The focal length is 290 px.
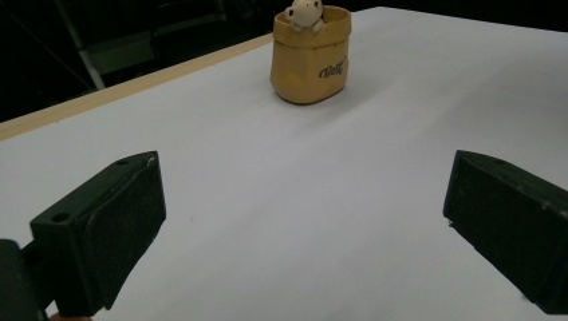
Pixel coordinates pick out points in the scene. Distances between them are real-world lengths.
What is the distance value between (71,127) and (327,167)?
10.48 inches

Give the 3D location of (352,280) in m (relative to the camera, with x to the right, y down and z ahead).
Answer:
(0.037, 0.065, 0.157)

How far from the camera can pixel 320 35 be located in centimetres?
26.1

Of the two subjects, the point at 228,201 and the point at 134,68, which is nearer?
the point at 228,201

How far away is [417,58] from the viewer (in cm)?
38.1

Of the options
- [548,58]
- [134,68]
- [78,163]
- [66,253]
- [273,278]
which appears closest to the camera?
[66,253]

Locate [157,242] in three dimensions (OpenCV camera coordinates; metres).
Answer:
(-0.080, 0.052, 0.183)

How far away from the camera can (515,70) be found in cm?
33.7

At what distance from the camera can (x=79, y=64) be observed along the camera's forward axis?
145.8 centimetres

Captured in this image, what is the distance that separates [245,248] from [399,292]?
89mm

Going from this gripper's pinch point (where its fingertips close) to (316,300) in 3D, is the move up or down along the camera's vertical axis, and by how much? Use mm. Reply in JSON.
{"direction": "down", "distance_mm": 70}

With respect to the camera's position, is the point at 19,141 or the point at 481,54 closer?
the point at 19,141

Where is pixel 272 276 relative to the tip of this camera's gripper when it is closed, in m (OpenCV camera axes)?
(-0.016, 0.062, 0.050)

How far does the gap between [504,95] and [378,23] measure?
27.6cm

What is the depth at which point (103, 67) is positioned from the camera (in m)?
1.424

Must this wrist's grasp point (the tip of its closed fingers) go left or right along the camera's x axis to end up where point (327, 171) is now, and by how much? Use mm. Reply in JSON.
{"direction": "right", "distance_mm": 24}

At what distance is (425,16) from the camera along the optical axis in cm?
51.7

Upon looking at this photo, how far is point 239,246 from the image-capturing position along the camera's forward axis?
17.7 cm

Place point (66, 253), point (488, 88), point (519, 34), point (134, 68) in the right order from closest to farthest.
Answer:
point (66, 253) < point (488, 88) < point (519, 34) < point (134, 68)

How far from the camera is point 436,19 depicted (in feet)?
1.655

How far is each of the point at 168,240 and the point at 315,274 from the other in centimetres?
9.5

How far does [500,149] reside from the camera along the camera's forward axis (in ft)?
0.764

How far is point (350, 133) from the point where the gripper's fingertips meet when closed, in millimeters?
161

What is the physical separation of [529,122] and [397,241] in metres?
0.193

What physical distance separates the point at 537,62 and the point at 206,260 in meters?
0.434

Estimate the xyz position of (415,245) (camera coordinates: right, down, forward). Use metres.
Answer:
(0.078, 0.050, 0.171)

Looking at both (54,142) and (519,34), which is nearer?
(54,142)
